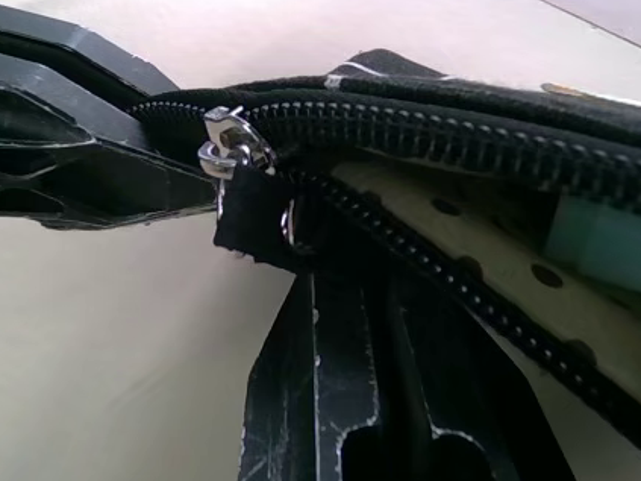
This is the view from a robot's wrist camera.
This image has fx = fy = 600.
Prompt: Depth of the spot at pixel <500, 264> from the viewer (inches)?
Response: about 2.5 in

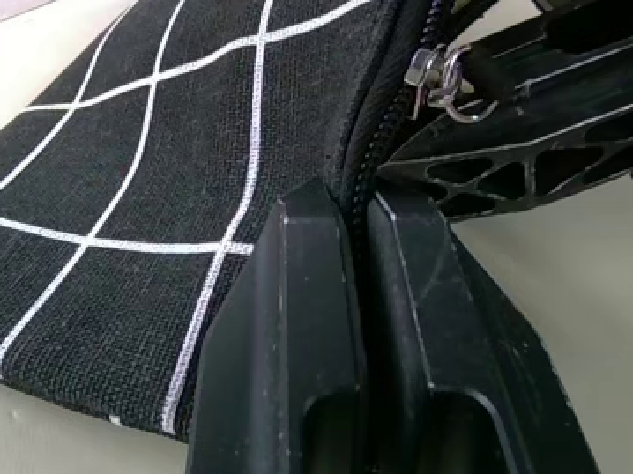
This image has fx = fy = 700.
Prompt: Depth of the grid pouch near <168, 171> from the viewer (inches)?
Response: about 5.5 in

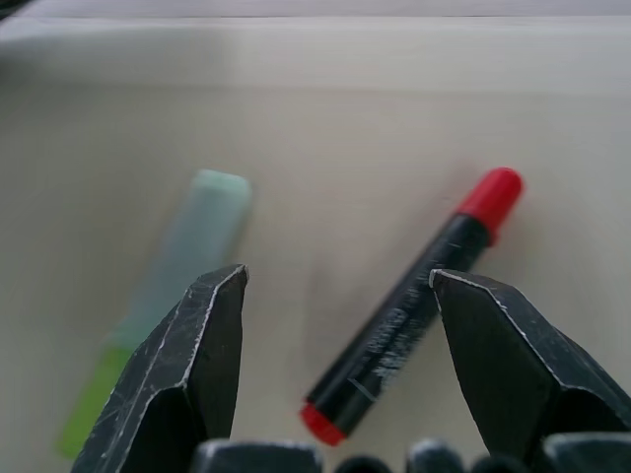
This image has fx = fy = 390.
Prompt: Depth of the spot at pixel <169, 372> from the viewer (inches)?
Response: about 2.3 in

